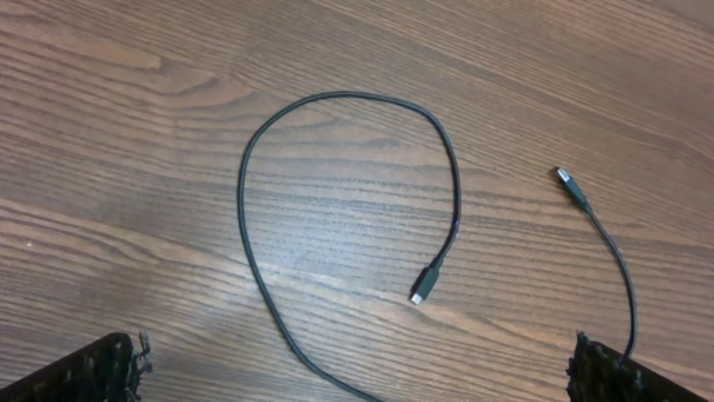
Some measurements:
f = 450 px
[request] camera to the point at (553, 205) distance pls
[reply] 39.7 centimetres
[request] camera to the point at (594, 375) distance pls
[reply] 8.6 centimetres
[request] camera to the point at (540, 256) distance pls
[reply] 38.4 centimetres
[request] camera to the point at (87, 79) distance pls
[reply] 30.4 centimetres
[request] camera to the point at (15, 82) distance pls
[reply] 29.1 centimetres
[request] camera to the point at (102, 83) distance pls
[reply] 30.6 centimetres
